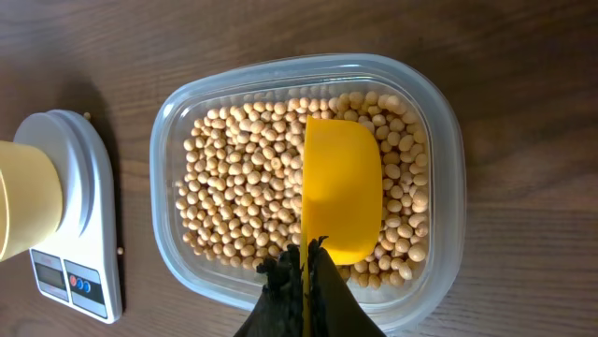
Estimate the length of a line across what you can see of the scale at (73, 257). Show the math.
True span ≈ 22.0 cm
Edge pixels: (56, 111), (85, 314)
Apparent span = √((85 − 56)² + (314 − 111)²) = 205 px
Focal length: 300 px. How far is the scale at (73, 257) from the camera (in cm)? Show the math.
Distance from the camera = focal length × true span / apparent span = 300 × 22.0 / 205 = 32.2 cm
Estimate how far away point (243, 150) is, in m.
0.175
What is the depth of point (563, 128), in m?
0.147
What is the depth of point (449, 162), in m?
0.107
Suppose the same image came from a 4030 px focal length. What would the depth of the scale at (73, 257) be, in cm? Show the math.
Distance from the camera = focal length × true span / apparent span = 4030 × 22.0 / 205 = 432.5 cm
